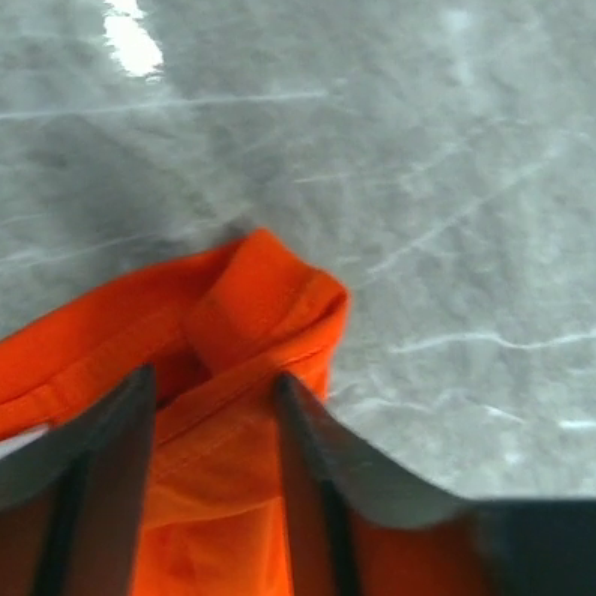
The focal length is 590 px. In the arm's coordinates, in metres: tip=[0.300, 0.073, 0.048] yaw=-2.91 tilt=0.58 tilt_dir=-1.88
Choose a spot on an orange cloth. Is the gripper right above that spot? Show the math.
Orange cloth: pixel (228, 317)
Going straight down, the gripper lands at: (198, 356)
Gap right in the picture ≈ 0.009 m
Gap up in the picture ≈ 0.010 m
Picture right, in the arm's axes = (cos(yaw), sin(yaw)) = (cos(-2.91), sin(-2.91)) = (-0.973, -0.230)
Picture up, in the arm's axes = (-sin(yaw), cos(yaw)) = (0.230, -0.973)
Move = gap right × picture right + gap up × picture up = 0.009 × (-0.973, -0.230) + 0.010 × (0.230, -0.973) = (-0.006, -0.012) m
New position = tip + move = (0.300, 0.073) + (-0.006, -0.012) = (0.294, 0.061) m
Distance to move = √((-0.006)² + (-0.012)²) = 0.013 m
Lined up (within 0.02 m)? 0.013 < 0.02, so yes
